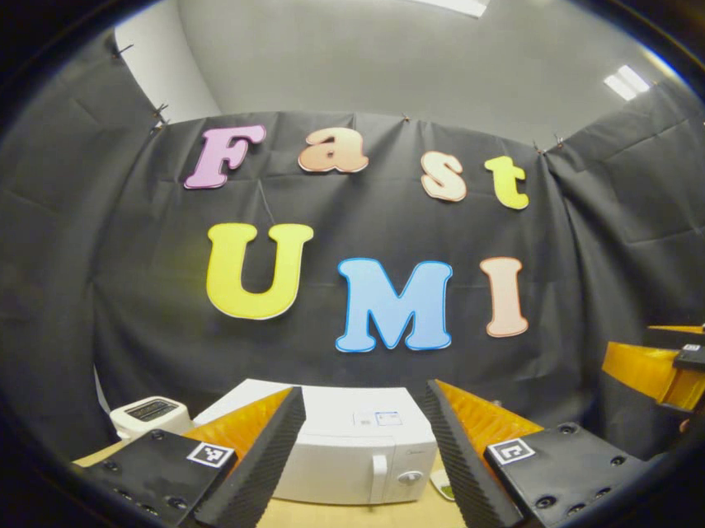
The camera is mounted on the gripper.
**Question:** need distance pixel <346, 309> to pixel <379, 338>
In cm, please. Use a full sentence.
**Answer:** The segment joining pixel <346, 309> and pixel <379, 338> has a length of 13.9 cm.

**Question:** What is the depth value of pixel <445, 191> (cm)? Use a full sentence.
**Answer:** The depth of pixel <445, 191> is 89.9 cm.

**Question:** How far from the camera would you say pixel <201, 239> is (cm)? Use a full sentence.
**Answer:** The z-distance from the camera to pixel <201, 239> is 76.7 cm.

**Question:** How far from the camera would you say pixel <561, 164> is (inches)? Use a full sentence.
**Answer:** Pixel <561, 164> sits 34.6 in from the camera.

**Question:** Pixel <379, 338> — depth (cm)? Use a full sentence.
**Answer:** From the viewpoint of this photo, pixel <379, 338> is 75.2 cm away.

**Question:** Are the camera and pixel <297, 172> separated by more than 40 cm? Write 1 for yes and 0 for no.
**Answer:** 1

